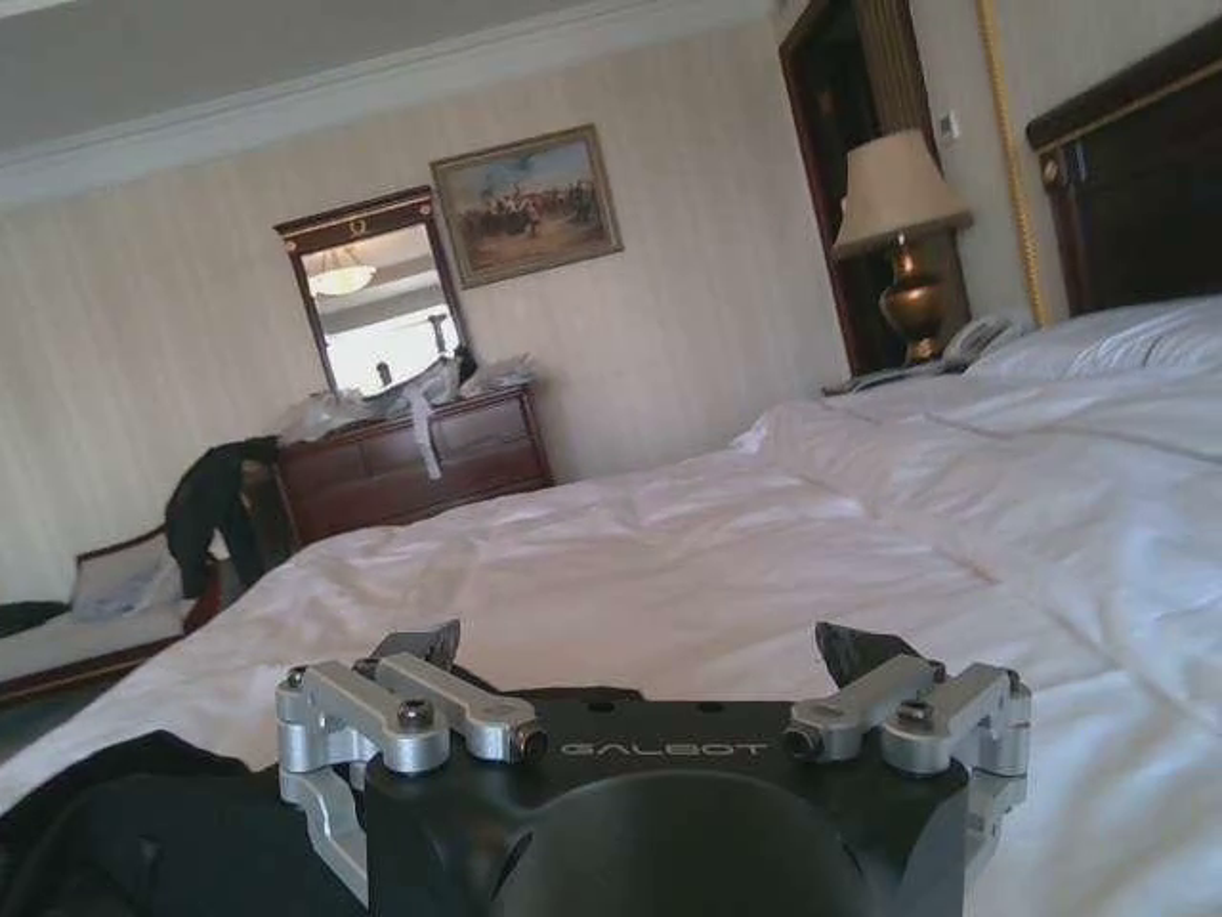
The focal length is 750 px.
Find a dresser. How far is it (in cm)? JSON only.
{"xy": [358, 478], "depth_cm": 322.1}
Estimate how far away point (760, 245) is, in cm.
364.5
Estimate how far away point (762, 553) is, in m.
0.83
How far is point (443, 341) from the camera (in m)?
3.59
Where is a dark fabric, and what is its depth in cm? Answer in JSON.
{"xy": [205, 505], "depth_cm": 286.8}
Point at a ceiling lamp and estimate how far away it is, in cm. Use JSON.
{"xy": [340, 276], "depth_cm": 352.6}
